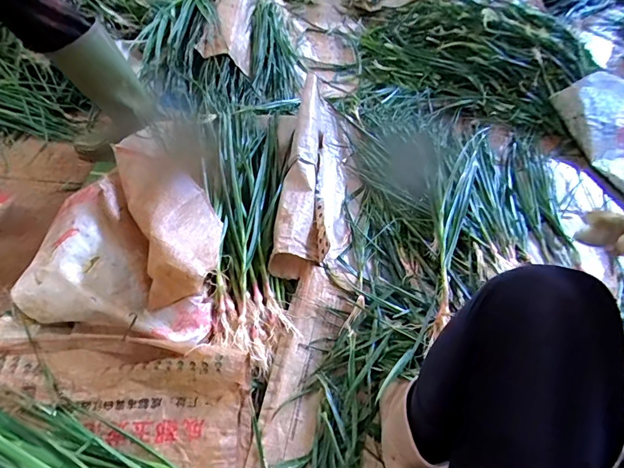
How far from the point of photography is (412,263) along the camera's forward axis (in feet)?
2.671

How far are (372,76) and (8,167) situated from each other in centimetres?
110.0

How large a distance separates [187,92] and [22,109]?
46.0 cm

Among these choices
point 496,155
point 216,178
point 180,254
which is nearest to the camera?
point 180,254

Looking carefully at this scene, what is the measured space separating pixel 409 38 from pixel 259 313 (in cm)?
123.8

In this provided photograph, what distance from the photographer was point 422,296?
76.2 centimetres

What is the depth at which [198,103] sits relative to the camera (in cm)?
99.6

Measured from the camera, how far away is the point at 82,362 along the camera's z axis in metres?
0.655

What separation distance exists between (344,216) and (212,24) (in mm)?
680

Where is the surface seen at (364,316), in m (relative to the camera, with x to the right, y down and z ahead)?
(0.099, 0.153, 0.722)

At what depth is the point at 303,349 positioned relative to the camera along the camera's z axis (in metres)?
0.701

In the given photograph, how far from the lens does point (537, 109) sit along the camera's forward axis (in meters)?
1.295

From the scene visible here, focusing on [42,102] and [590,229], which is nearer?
[590,229]

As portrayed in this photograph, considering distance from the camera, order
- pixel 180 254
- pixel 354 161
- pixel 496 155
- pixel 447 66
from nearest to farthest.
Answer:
pixel 180 254 < pixel 354 161 < pixel 496 155 < pixel 447 66

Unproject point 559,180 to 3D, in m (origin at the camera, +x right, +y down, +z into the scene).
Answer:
(0.720, -0.155, 1.128)

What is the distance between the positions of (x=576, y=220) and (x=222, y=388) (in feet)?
3.120

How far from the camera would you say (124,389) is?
636 mm

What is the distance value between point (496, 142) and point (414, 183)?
1.586 ft

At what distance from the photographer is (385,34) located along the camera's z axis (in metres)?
1.474

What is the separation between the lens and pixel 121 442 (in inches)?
23.33

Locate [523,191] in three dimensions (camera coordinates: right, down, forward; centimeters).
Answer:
(57.3, -11.6, 104.9)

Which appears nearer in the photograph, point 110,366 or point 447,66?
point 110,366

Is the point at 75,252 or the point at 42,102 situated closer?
the point at 75,252
